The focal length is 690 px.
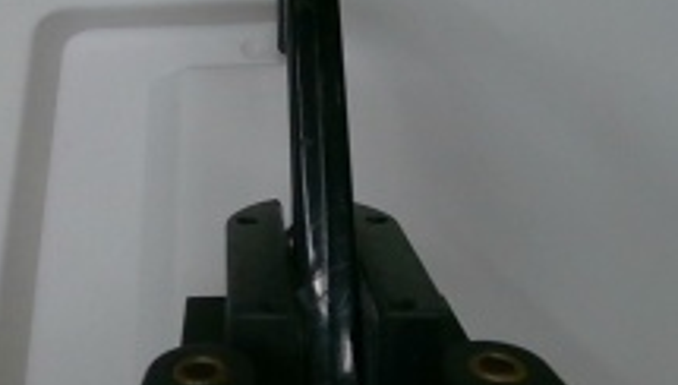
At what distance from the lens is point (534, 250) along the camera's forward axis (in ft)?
0.604

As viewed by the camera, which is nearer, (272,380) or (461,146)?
(272,380)

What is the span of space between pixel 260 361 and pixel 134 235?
113 millimetres

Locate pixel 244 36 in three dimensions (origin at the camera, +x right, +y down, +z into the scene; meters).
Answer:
(-0.028, -0.045, 0.197)

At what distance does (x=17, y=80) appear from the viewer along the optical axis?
188mm

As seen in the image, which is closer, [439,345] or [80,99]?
[439,345]

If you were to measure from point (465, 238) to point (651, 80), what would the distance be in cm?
6.7

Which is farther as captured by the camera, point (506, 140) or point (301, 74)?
point (506, 140)

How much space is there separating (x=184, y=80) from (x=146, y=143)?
21 mm

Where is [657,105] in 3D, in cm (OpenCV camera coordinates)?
(8.3, -2.3, 19.5)

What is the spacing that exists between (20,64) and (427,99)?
11.7 cm

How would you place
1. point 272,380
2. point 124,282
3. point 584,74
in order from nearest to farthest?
point 272,380, point 124,282, point 584,74

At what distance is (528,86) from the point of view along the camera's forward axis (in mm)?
196

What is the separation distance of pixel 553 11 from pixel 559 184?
5.0 centimetres

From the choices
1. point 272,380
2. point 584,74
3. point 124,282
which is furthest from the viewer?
point 584,74

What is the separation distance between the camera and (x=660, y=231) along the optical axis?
18.6 centimetres

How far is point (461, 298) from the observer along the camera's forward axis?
0.179 metres

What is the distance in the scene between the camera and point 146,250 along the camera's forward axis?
17.7cm

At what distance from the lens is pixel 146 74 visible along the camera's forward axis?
0.193 metres

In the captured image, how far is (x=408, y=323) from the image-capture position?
0.077 metres

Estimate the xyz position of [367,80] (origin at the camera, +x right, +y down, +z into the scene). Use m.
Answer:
(0.007, -0.031, 0.195)

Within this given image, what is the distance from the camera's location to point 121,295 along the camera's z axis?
17.4 centimetres

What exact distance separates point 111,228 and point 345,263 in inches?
4.49
